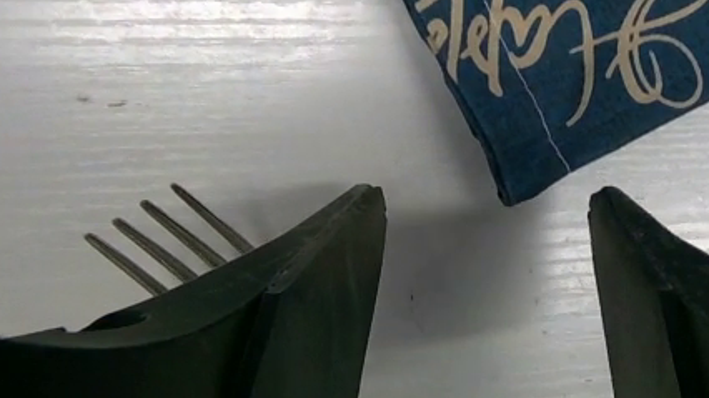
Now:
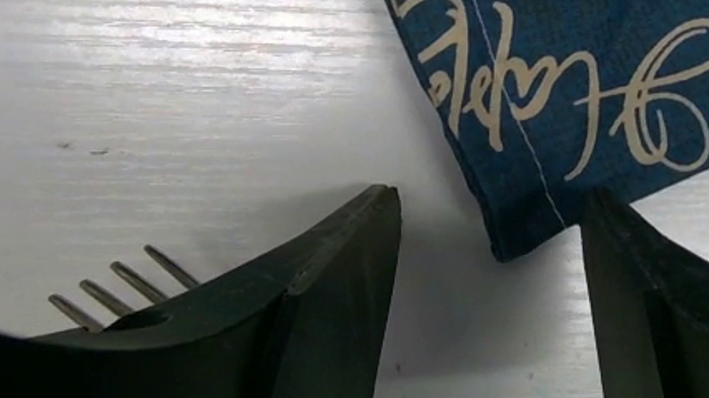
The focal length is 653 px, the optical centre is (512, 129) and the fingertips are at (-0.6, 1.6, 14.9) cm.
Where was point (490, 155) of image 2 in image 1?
[490, 99]
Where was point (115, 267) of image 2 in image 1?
[145, 205]
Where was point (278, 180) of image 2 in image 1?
[288, 125]
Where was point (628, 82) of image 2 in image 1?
[619, 27]
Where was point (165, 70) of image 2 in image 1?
[175, 23]
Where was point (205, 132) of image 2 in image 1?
[217, 81]
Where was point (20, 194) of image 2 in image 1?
[46, 146]
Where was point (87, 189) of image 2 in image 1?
[108, 139]
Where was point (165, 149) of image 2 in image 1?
[180, 98]
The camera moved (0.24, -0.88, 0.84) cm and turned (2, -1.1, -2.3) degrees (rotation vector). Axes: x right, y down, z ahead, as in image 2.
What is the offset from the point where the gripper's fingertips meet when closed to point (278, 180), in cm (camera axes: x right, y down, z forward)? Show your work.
In image 1: (288, 125)
Lens distortion: small
Without the rotation = (288, 125) rotated by (-2, 1.1, 2.3) degrees = (302, 139)
Disparity in y = 139 - 180 = -41 px
Pixels from centre = 139 - 129 = 10 px
Depth = (focal length × move down - pixels from centre × move ahead) / disparity = (653 × (-0.88) - 10 × 0.84) / (-41) = (-574.64 - 8.4) / (-41) = -583.04 / (-41) = 14.2 cm
Right of the camera = (x - centre x) × depth / focal length = (278 - 512) × 14.2 / 653 = -5.1 cm
Down from the camera = (y - centre y) × depth / focal length = (180 - 129) × 14.2 / 653 = 1.1 cm
Offset = (right, down, depth) - fingertips = (-5.1, 1.1, 14.2) - (-0.6, 1.6, 14.9) = (-4.5, -0.5, -0.7) cm
Would closing now pinch that exact spot? maybe
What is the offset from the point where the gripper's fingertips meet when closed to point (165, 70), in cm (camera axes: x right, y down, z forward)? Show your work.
In image 1: (175, 23)
Lens distortion: small
Without the rotation = (175, 23) rotated by (-2, 1.1, 2.3) degrees = (196, 34)
Disparity in y = 34 - 70 = -36 px
Pixels from centre = 34 - 129 = -95 px
Depth = (focal length × move down - pixels from centre × move ahead) / disparity = (653 × (-0.88) - (-95) × 0.84) / (-36) = (-574.64 - (-79.8)) / (-36) = -494.84 / (-36) = 13.7 cm
Right of the camera = (x - centre x) × depth / focal length = (165 - 512) × 13.7 / 653 = -7.3 cm
Down from the camera = (y - centre y) × depth / focal length = (70 - 129) × 13.7 / 653 = -1.2 cm
Offset = (right, down, depth) - fingertips = (-7.3, -1.2, 13.7) - (-0.6, 1.6, 14.9) = (-6.7, -2.8, -1.2) cm
Would closing now pinch that exact spot? no
